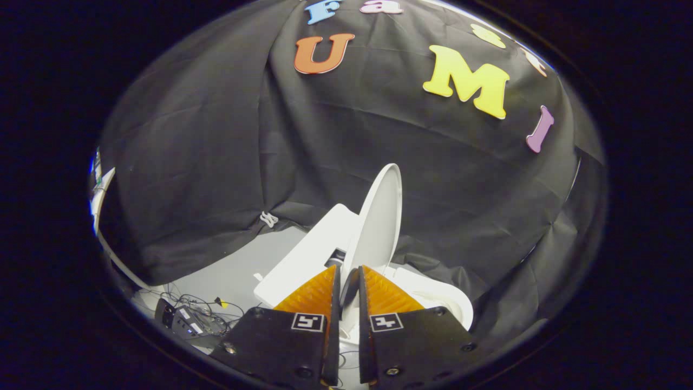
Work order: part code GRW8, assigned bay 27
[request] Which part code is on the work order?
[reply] GRW8
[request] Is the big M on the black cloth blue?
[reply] No, the M is yellow.
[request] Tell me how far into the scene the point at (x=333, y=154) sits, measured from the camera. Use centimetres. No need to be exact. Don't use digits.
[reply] one hundred two centimetres
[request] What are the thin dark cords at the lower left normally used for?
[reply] carrying power or data
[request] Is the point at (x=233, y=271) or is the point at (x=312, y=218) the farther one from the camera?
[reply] the point at (x=312, y=218)
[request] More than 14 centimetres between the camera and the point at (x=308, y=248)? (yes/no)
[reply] yes
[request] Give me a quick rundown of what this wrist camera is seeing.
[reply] A two-jaw gripper with orange pads is at the bottom of a fisheye view, right at a white rounded panel standing upright among other white parts. Black cloth covers most of the background, with colourful letters along the top. Some dark cables lie at the lower left.
